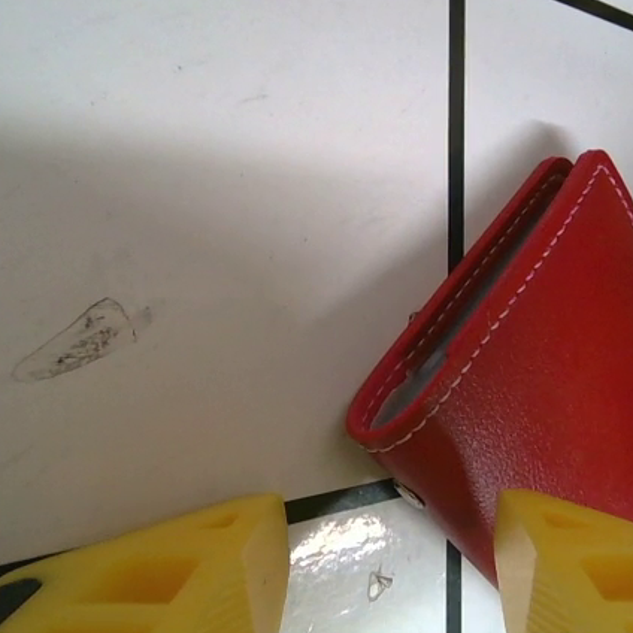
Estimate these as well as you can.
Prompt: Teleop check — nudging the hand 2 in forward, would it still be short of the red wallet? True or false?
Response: False

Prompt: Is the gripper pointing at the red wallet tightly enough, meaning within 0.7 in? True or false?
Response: False

